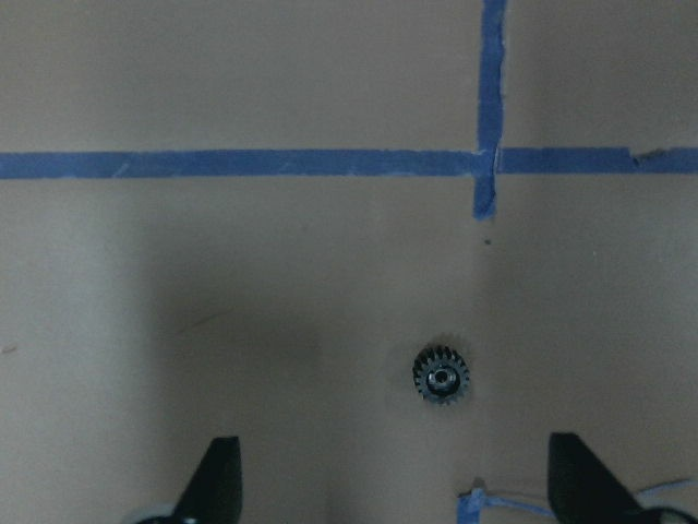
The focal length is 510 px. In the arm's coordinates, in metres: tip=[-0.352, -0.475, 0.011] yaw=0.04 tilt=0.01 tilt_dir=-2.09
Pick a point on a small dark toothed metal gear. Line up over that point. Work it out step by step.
Small dark toothed metal gear: at (440, 370)
Where the gripper would land: (383, 386)
Gap right in the picture ≈ 0.023 m
Gap up in the picture ≈ 0.009 m
Picture right, in the arm's axes = (cos(yaw), sin(yaw)) = (cos(0.04), sin(0.04)) = (0.999, 0.040)
Picture up, in the arm's axes = (-sin(yaw), cos(yaw)) = (-0.040, 0.999)
Move = gap right * picture right + gap up * picture up = 0.023 * (0.999, 0.040) + 0.009 * (-0.040, 0.999) = (0.023, 0.010) m
New position = tip + move = (-0.352, -0.475) + (0.023, 0.010) = (-0.329, -0.465) m
Distance to move = sqrt(0.023^2 + 0.010^2) = 0.025 m
Lined up before the move (within 0.02 m)? 0.025 >= 0.02, so no
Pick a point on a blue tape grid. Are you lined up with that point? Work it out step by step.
Blue tape grid: at (491, 161)
Where the gripper would land: (383, 386)
Gap right in the picture ≈ 0.044 m
Gap up in the picture ≈ 0.091 m
Picture right, in the arm's axes = (cos(yaw), sin(yaw)) = (cos(0.04), sin(0.04)) = (0.999, 0.040)
Picture up, in the arm's axes = (-sin(yaw), cos(yaw)) = (-0.040, 0.999)
Move = gap right * picture right + gap up * picture up = 0.044 * (0.999, 0.040) + 0.091 * (-0.040, 0.999) = (0.040, 0.093) m
New position = tip + move = (-0.352, -0.475) + (0.040, 0.093) = (-0.312, -0.382) m
Distance to move = sqrt(0.040^2 + 0.093^2) = 0.101 m
Lined up (within 0.02 m)? 0.101 >= 0.02, so no
